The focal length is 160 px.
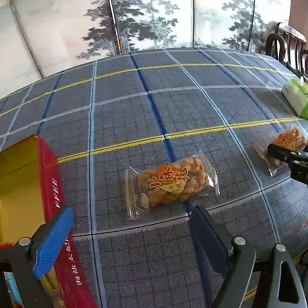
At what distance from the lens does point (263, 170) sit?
0.190 metres

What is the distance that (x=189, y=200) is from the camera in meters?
0.171

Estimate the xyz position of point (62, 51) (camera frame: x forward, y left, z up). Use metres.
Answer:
(0.674, 0.477, 0.580)

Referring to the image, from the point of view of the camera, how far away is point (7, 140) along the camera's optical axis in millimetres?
235

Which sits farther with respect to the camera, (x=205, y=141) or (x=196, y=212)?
(x=205, y=141)

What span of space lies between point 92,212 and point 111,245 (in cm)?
4.4

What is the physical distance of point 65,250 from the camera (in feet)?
0.373

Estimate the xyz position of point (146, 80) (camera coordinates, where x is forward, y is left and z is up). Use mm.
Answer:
(314, 12, 151)

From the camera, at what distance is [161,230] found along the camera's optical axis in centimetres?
15.3

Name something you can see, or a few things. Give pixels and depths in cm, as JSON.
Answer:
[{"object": "tin", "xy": [50, 184], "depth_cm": 14.8}]

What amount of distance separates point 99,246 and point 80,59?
94.5 cm

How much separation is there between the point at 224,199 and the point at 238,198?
19mm

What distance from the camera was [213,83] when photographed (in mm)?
309

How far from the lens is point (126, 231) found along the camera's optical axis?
15.2 cm

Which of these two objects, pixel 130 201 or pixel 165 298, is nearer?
pixel 165 298

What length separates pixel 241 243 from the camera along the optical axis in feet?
0.218

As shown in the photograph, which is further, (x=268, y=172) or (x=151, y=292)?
(x=268, y=172)

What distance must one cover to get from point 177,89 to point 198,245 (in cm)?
26.0
